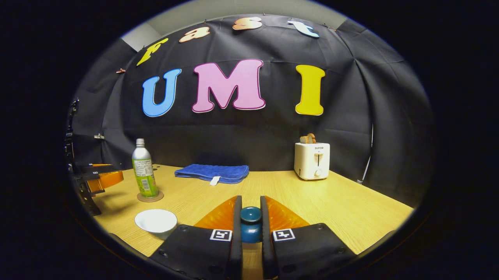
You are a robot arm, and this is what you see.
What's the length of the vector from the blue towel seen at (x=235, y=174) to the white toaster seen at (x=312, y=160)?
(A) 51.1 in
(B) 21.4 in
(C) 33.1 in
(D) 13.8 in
D
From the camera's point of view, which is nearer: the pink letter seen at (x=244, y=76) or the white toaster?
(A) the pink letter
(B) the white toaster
B
